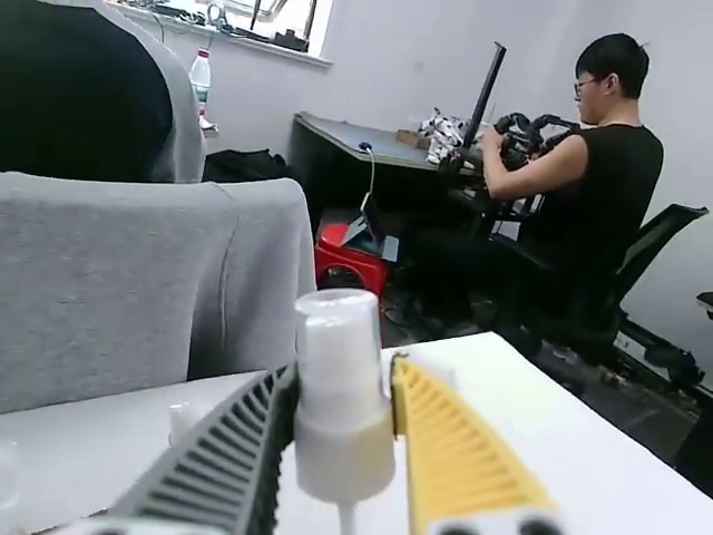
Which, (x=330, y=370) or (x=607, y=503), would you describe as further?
(x=607, y=503)

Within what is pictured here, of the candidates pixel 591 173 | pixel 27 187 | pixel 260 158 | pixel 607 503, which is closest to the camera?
pixel 27 187

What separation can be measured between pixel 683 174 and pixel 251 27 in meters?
2.066

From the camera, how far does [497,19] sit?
289.7 centimetres

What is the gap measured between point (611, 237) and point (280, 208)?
1240 mm

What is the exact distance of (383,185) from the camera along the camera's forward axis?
223.2 cm

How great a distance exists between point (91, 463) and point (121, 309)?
5.20 inches

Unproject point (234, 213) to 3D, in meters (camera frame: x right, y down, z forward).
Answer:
(-0.122, -0.055, 0.498)

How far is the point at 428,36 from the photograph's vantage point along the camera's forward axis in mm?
2759

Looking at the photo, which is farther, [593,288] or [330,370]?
[593,288]

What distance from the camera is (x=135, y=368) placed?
0.498 metres

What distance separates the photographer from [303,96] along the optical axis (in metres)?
2.553

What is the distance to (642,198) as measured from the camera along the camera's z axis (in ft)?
4.663

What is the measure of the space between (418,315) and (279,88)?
1.332m

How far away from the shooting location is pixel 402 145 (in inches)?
95.46

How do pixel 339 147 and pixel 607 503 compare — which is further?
pixel 339 147

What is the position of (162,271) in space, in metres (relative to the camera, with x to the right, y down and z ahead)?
(-0.182, 0.002, 0.470)

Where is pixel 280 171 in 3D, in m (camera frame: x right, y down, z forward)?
(-0.362, -0.456, 2.339)

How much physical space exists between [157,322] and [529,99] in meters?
3.095

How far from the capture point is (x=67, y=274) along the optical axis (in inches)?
16.66

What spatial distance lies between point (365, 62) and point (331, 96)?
0.841 ft

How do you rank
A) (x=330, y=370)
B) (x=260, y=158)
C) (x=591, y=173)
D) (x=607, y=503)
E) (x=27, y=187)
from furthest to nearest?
(x=260, y=158)
(x=591, y=173)
(x=607, y=503)
(x=27, y=187)
(x=330, y=370)

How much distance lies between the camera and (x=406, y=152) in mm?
2266
